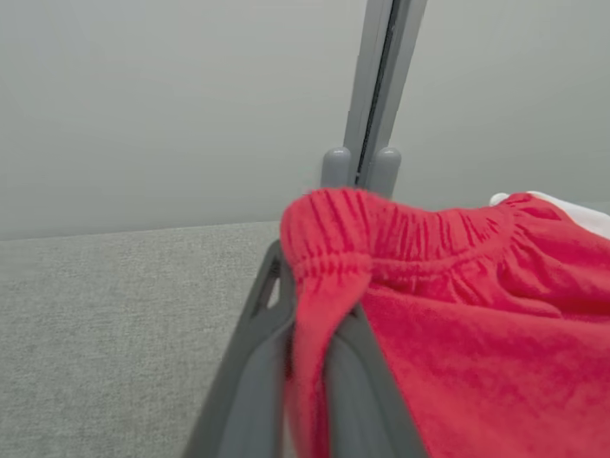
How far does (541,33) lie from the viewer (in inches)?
20.58

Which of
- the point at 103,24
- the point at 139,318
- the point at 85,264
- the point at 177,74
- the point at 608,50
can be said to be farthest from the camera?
the point at 608,50

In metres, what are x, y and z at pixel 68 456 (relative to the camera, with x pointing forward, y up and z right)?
(0.158, -0.085, -0.089)

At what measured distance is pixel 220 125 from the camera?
53.5cm

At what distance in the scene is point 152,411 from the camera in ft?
0.569

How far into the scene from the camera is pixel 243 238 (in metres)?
0.265

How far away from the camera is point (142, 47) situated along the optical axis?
1.488 ft

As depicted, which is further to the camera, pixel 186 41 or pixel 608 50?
pixel 608 50

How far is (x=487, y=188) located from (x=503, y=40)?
0.247 m

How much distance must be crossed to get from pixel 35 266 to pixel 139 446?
127mm

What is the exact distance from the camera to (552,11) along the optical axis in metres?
0.506

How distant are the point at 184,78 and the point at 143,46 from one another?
54mm

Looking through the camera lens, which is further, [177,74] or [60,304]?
[177,74]

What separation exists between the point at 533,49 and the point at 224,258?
1.682 ft

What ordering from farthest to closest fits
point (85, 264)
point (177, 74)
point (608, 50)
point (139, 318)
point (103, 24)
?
point (608, 50)
point (177, 74)
point (103, 24)
point (85, 264)
point (139, 318)

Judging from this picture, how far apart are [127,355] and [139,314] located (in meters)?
0.024

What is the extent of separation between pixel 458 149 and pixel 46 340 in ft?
1.921

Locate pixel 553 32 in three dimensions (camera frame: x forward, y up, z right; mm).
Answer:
(525, 251, 316)

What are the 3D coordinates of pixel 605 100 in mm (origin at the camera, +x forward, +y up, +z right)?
(611, 191, 445)

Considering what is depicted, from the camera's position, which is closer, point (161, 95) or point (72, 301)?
point (72, 301)

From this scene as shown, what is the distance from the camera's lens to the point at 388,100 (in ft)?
1.824

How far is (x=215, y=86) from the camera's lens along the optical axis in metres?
0.501

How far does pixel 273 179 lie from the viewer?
0.612m
